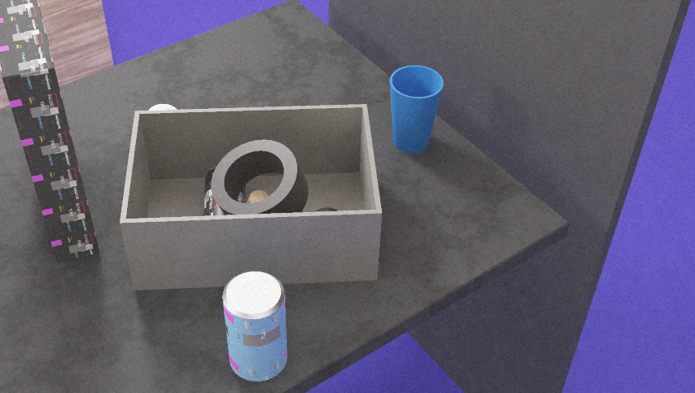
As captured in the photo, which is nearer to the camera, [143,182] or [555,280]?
[143,182]

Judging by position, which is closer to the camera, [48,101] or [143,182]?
[48,101]

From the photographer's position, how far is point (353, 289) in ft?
3.787

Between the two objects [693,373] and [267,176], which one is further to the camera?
[693,373]

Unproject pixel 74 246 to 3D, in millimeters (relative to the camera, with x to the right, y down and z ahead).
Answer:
(-341, 63, 1165)

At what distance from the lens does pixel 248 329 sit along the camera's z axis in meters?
0.982

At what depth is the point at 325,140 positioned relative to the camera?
1.254 meters

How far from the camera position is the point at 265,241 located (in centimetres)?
110.0

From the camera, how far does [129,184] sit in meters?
1.105

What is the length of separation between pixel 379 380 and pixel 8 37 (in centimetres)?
112.3

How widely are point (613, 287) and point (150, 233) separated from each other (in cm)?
131.0

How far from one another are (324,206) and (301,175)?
0.132 m

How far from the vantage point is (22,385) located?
3.428 ft

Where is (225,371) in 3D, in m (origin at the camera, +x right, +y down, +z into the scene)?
(-0.139, 0.200, 1.064)

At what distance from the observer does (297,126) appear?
1233mm

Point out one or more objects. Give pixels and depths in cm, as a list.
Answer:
- cup (414, 110): 126.8 cm
- can (256, 325): 97.8 cm

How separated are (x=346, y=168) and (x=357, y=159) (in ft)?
0.074

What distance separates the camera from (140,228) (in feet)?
3.507
